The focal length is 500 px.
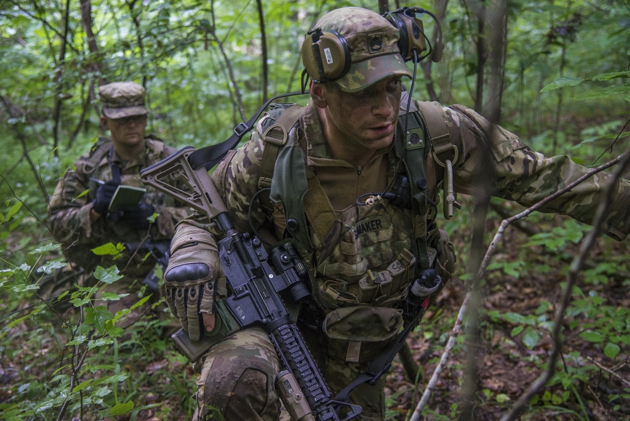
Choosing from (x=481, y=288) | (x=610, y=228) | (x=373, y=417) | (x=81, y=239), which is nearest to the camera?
(x=481, y=288)

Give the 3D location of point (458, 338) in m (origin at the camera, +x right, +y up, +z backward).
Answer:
(0.99, -0.89, -3.47)

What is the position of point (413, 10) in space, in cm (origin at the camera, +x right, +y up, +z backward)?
(51, 104, -261)

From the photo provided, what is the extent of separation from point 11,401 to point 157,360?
105cm

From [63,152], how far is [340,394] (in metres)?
6.11

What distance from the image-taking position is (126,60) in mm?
5012

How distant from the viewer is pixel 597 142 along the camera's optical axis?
5.80m

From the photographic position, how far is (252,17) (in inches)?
262

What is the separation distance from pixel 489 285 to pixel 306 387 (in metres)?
2.47

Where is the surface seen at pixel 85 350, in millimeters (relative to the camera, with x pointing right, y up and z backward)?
(-1249, -761, -2732)

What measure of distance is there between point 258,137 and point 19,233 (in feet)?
18.1

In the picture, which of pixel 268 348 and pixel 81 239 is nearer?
pixel 268 348

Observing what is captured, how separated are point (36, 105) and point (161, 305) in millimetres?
3873

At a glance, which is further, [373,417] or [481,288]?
[373,417]

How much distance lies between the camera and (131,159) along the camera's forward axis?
17.1 ft

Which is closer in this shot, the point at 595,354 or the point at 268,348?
the point at 268,348

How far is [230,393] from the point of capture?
2.34 meters

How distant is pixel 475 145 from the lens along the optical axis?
270 cm

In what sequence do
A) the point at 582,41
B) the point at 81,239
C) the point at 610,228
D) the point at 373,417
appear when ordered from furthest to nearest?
the point at 582,41, the point at 81,239, the point at 373,417, the point at 610,228

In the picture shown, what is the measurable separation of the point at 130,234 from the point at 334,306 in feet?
9.80

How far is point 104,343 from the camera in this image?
256cm

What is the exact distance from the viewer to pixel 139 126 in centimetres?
508

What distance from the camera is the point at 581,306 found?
315 cm
